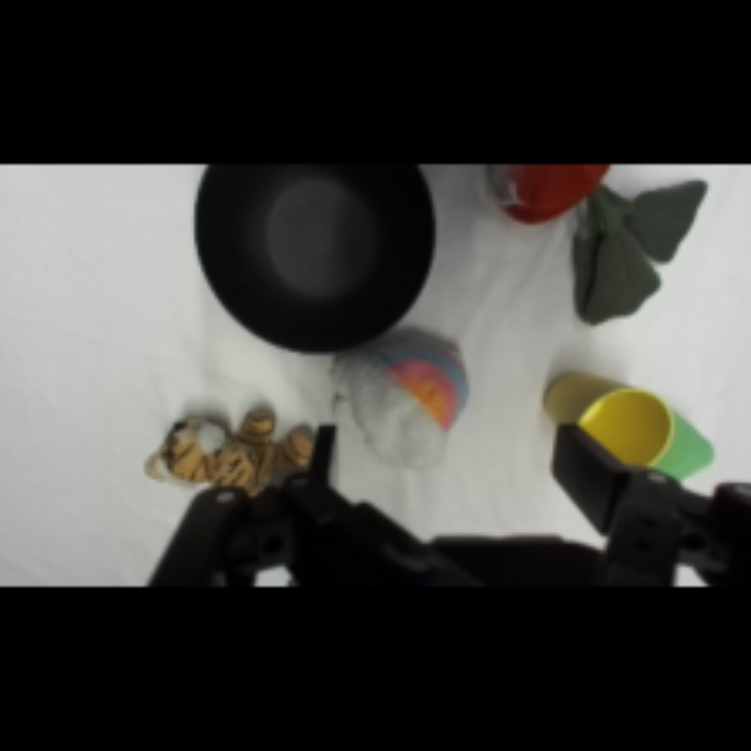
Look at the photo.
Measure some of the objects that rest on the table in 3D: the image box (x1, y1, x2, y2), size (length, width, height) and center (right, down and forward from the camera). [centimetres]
dark green fabric leaf: [627, 181, 707, 265]; [6.4, 6.3, 3.4]; [23.5, -13.2, 33.9] cm
dark green fabric leaf: [580, 231, 660, 325]; [7.3, 6.3, 4.0]; [20.9, -8.3, 35.0] cm
dark green fabric leaf: [573, 211, 600, 319]; [8.3, 1.3, 3.3]; [18.2, -9.4, 35.1] cm

